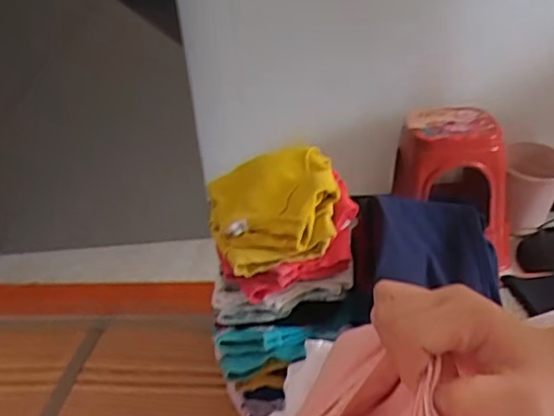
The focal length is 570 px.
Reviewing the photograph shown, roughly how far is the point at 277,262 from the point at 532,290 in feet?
1.753

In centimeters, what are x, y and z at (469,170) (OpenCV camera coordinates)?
(60.6, -11.7, 178.8)

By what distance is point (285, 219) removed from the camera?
72.5cm

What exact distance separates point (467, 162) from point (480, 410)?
5.294ft

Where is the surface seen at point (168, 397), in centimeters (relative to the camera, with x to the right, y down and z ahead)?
(-16.8, 29.4, 87.8)

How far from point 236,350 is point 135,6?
1.634 metres

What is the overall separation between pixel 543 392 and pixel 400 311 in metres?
0.074

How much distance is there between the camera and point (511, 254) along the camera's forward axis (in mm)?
1907

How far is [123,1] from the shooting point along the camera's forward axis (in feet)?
6.613

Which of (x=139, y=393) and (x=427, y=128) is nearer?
(x=139, y=393)

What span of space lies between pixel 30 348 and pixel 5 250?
1.657 metres

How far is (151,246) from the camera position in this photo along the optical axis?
2425 mm

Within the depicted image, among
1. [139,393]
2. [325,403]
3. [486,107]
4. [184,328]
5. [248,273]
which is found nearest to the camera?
[325,403]

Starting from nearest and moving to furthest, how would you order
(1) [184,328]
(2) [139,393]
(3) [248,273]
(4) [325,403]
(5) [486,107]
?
(4) [325,403]
(3) [248,273]
(2) [139,393]
(1) [184,328]
(5) [486,107]

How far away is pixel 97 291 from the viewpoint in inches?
45.85

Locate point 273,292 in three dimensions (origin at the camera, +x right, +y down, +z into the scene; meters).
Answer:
(-0.004, 0.112, 0.751)

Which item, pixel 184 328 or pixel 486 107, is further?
pixel 486 107

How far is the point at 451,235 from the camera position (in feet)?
2.546

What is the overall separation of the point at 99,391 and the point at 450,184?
4.282ft

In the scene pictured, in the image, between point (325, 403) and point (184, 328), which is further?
point (184, 328)

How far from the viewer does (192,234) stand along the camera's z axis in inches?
108.16

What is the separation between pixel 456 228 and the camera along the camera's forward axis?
0.791 m

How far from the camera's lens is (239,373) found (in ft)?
2.506
